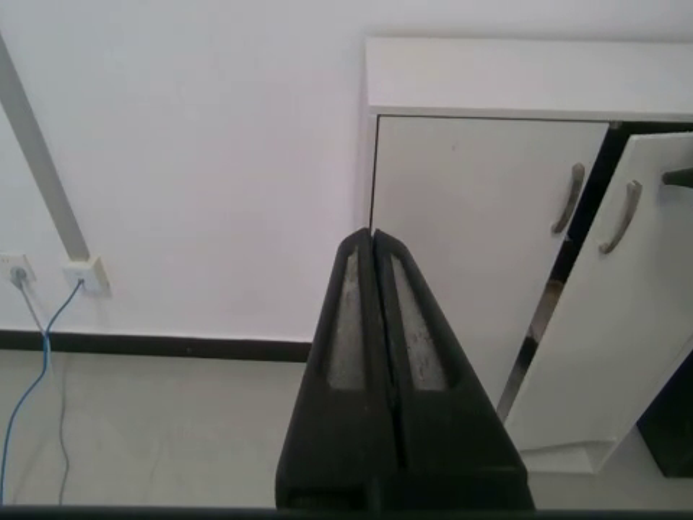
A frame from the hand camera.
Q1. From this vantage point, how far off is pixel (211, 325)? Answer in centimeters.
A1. 106.6 cm

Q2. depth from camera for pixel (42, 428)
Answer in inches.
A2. 38.8 in

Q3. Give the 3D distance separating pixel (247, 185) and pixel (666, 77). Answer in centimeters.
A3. 61.1 cm

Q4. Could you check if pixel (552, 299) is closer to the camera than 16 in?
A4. no

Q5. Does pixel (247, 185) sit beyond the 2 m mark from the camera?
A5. no

